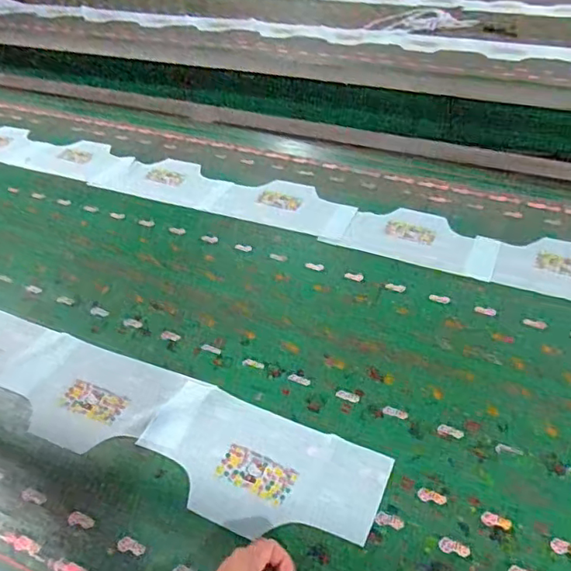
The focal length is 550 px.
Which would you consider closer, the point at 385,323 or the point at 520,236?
the point at 385,323

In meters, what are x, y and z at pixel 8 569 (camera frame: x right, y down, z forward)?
(-0.322, 0.329, 0.643)

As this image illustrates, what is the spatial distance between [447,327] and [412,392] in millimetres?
148

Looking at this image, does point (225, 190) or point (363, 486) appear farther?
point (225, 190)

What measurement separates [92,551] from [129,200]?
2.511 ft

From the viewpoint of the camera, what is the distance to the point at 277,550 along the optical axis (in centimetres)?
59.8

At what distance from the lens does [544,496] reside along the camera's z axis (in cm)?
66.5

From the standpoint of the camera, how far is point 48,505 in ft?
2.271

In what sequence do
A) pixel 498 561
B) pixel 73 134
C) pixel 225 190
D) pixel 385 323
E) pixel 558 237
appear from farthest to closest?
pixel 73 134 → pixel 225 190 → pixel 558 237 → pixel 385 323 → pixel 498 561

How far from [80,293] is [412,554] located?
27.04 inches

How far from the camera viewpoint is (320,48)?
196.8 centimetres

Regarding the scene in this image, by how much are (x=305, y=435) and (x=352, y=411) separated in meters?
0.080

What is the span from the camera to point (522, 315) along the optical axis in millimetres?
897

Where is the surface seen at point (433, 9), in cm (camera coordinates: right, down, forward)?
(54.7, -102.1, 204.7)

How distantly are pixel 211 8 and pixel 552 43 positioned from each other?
146.6 centimetres

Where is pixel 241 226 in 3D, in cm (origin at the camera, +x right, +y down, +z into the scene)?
(-9.0, -12.1, 113.2)

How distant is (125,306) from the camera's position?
3.126 ft

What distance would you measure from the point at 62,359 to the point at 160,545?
1.161 feet

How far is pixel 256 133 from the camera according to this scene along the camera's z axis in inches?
57.85

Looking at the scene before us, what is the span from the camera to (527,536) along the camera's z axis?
2.073 feet

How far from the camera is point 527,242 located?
103.1 centimetres

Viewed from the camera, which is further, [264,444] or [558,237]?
[558,237]

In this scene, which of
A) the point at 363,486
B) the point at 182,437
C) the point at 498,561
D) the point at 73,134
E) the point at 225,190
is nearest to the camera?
the point at 498,561
